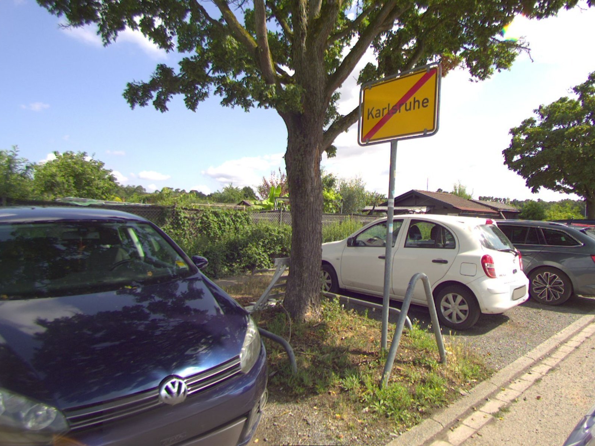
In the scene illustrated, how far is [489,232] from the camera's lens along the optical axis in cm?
495

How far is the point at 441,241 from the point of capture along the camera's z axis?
6221 millimetres

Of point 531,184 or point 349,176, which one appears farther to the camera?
point 349,176

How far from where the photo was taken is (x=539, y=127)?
43.5ft

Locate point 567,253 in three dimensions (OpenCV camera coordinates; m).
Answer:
(4.76, 0.52, 6.32)

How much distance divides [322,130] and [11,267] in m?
3.36

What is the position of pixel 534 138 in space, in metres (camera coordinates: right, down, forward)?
(8.93, -3.05, 13.47)

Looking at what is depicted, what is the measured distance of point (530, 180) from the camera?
13941 millimetres

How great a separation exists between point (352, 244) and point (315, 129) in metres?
2.43

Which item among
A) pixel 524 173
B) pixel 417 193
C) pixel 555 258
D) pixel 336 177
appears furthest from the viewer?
pixel 336 177

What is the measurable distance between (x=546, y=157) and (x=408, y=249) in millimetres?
11212

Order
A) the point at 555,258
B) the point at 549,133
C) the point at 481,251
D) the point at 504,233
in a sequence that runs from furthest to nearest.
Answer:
the point at 549,133, the point at 555,258, the point at 504,233, the point at 481,251

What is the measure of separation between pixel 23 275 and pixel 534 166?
15948 mm

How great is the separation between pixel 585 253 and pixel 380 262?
3.63 metres

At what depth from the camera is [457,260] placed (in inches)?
196

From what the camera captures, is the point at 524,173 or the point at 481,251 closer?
the point at 481,251

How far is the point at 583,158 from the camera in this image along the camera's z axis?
1273 centimetres

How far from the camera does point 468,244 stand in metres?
5.00

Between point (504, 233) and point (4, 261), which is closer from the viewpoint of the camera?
point (4, 261)

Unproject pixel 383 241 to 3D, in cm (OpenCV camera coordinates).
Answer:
(143, 29, 607)

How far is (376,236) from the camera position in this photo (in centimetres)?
645

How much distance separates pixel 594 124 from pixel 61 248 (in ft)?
60.2

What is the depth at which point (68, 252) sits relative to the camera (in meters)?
4.26
